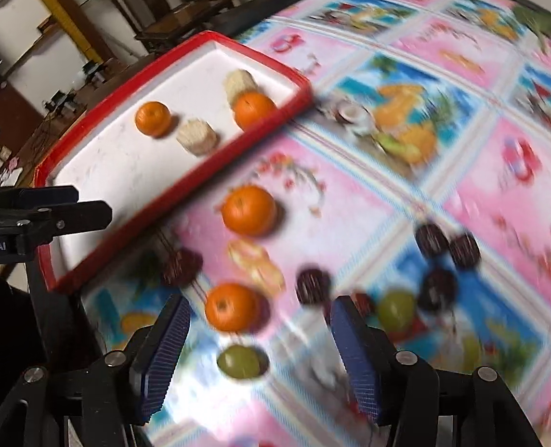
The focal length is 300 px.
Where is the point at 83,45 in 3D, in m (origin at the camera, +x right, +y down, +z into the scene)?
(-1.215, -1.156, 1.348)

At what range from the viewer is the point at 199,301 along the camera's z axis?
199 millimetres

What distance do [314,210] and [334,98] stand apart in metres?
0.119

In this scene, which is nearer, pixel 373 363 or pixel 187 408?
pixel 373 363

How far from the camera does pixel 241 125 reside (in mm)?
242

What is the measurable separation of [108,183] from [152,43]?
54.70 inches

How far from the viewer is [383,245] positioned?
0.185 meters

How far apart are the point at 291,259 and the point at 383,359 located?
125 millimetres

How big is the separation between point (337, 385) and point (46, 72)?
2187 mm

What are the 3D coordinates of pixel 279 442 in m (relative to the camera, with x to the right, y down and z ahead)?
(0.004, 0.132, 0.143)

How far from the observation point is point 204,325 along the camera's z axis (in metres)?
0.190

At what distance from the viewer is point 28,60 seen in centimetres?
116.2

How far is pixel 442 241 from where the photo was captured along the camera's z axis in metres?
0.161

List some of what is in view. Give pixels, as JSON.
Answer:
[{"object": "desk", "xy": [540, 192]}]

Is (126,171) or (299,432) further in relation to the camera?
(126,171)

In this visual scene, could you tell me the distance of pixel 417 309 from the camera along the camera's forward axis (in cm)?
16.0

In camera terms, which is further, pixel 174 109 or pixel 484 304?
pixel 174 109

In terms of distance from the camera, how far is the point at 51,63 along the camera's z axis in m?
1.292
